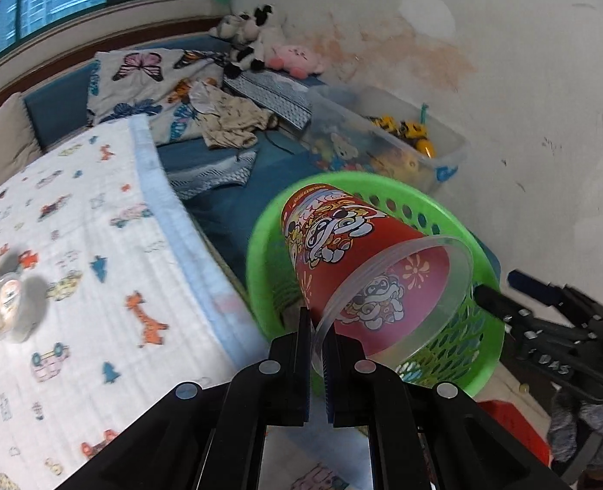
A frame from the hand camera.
[request] What depth does the camera see the spot at pixel (x=525, y=285) at? I need it in centimeters.
[reply] 17.9
[request] what depth is the spot at pixel (x=82, y=240) at
I need it in centimeters.
[reply] 20.3
[request] Can you tell how far the spot at pixel (x=96, y=144) is from the camera? I need it in centimeters.
[reply] 31.0
[request] Given the spot at pixel (x=385, y=378) and the spot at pixel (x=230, y=243), return the one farther from the camera.
[reply] spot at pixel (x=230, y=243)
[request] Find the depth of the spot at pixel (x=107, y=321). I need it in centimeters.
[reply] 16.4
[request] Estimate depth: the spot at pixel (x=315, y=226). I need it in centimeters.
[reply] 13.4
